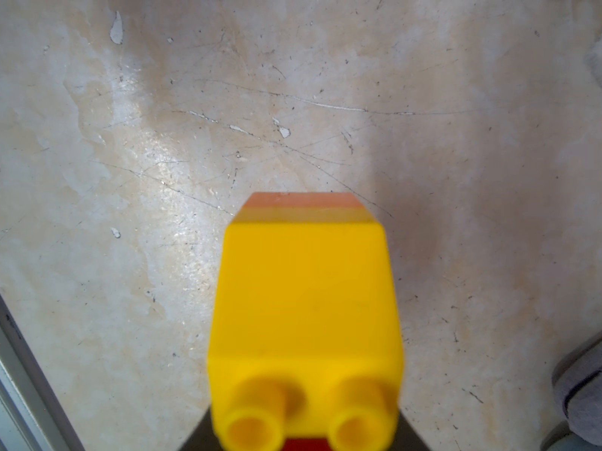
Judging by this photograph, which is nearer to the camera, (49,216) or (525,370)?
(49,216)

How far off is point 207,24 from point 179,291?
0.581 feet

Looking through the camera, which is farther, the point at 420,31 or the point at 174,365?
the point at 174,365

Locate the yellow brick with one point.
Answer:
(306, 312)

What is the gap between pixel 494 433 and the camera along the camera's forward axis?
0.796 feet

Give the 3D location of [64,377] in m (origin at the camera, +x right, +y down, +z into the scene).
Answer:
(-0.204, 0.123, 0.218)

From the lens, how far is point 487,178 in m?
0.18

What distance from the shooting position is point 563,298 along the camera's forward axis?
21.0cm

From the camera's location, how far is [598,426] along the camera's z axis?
0.645 ft

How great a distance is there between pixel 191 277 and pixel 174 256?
0.02 m

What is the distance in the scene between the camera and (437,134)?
177mm

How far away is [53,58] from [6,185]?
0.09 meters

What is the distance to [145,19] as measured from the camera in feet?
0.51

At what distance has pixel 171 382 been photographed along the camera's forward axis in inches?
8.69

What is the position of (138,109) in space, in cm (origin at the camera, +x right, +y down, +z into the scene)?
(-10.9, -7.3, 16.8)

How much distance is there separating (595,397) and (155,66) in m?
0.39

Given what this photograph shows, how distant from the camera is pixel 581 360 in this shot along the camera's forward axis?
212 mm

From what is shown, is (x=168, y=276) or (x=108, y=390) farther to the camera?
(x=108, y=390)
